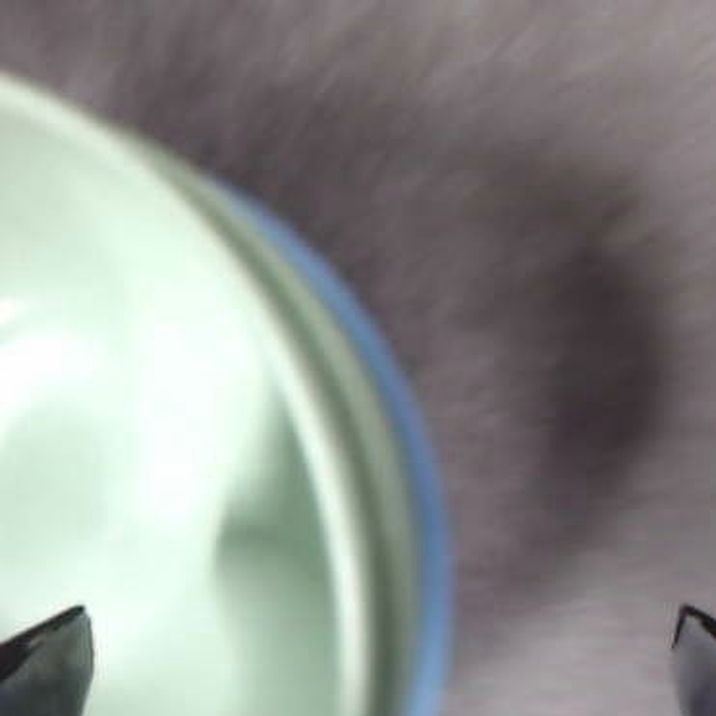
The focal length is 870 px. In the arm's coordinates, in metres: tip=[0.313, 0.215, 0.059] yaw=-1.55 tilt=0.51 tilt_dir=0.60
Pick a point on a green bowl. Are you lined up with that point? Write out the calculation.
Green bowl: pixel (4, 444)
Going straight down, the gripper lands at: (385, 628)
Error right in the image ≈ -0.092 m
Error up in the image ≈ 0.031 m
Image right, in the arm's axes = (cos(yaw), sin(yaw)) = (cos(-1.55), sin(-1.55)) = (0.021, -1.000)
Image up, in the arm's axes = (-sin(yaw), cos(yaw)) = (1.000, 0.021)
Move = error right × image right + error up × image up = -0.092 × (0.021, -1.000) + 0.031 × (1.000, 0.021) = (0.029, 0.093) m
New position = tip + move = (0.313, 0.215) + (0.029, 0.093) = (0.342, 0.308) m
Distance to move = √(0.029² + 0.093²) = 0.097 m
Lined up (within 0.02 m)? 0.097 ≥ 0.02, so no
